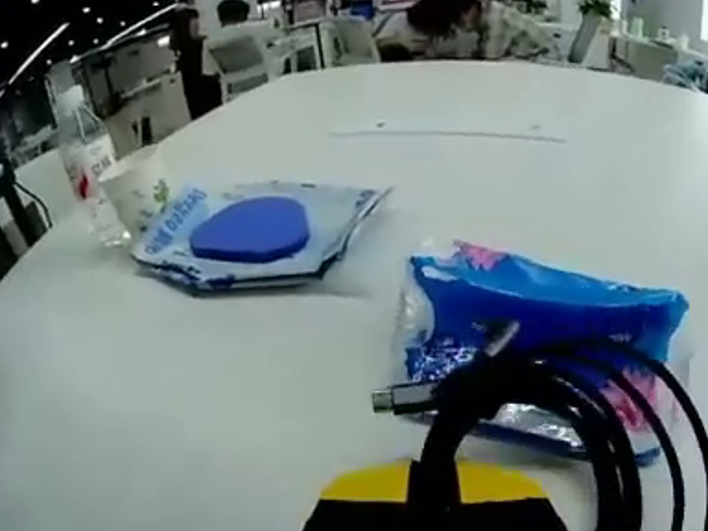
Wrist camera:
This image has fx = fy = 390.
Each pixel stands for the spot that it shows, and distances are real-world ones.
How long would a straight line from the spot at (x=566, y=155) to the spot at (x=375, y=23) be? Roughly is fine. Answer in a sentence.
The distance from the spot at (x=566, y=155) to the spot at (x=375, y=23) is 239 cm.
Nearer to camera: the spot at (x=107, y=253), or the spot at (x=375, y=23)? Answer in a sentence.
Between the spot at (x=107, y=253) and the spot at (x=375, y=23), the one more in the foreground is the spot at (x=107, y=253).
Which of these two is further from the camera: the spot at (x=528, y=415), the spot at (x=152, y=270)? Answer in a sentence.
For the spot at (x=528, y=415) versus the spot at (x=152, y=270), the deeper object is the spot at (x=152, y=270).
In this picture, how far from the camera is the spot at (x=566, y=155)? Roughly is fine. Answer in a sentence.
In camera coordinates, the spot at (x=566, y=155) has a depth of 35 cm.
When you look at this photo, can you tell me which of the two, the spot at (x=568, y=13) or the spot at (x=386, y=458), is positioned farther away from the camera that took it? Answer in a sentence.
Between the spot at (x=568, y=13) and the spot at (x=386, y=458), the one lying at greater depth is the spot at (x=568, y=13).
